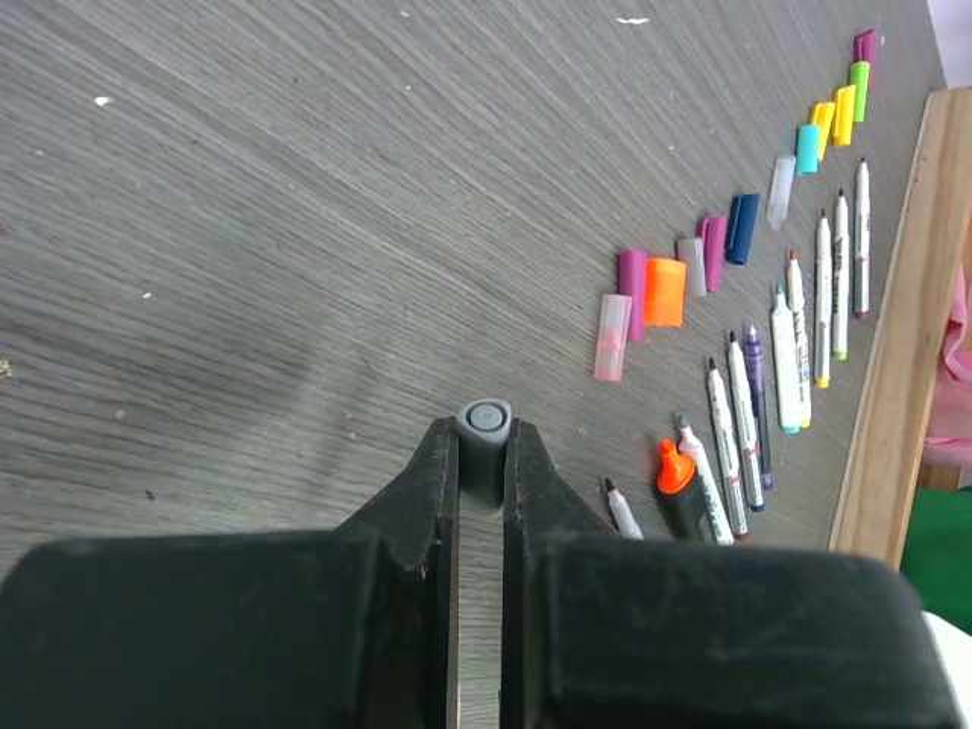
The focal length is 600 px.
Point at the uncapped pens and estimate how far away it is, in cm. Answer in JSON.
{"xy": [822, 296], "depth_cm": 43.8}
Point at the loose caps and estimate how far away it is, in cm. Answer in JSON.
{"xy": [664, 292], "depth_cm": 28.1}
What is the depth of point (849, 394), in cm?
52.4
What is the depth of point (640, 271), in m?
0.27
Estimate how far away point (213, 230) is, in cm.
15.6
